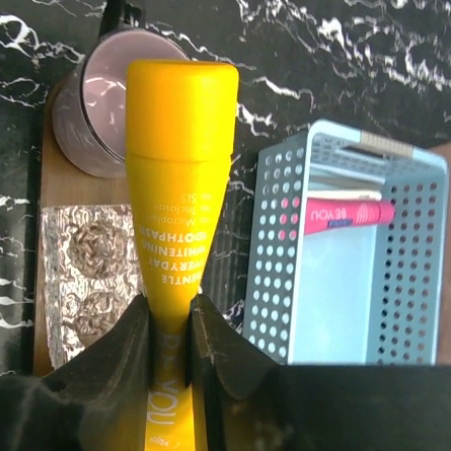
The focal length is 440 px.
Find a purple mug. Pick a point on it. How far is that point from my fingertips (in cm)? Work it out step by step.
Where the fingertips would meet: pixel (171, 299), depth ≈ 14.9 cm
Purple mug: pixel (88, 116), depth ≈ 25.9 cm
Forward = object depth - fingertip depth = 25.9 - 14.9 = 11.0 cm
Right of the fingertips ≈ -5.0 cm
Down from the fingertips ≈ -9.4 cm
Distance = √(forward² + right² + down²) = √(11.0² + (-5.0)² + (-9.4)²) = 15.3 cm
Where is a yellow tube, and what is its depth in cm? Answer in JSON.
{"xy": [180, 91], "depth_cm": 10.0}
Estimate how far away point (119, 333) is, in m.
0.103
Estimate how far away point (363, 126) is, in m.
0.532
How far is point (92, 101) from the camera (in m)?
0.261
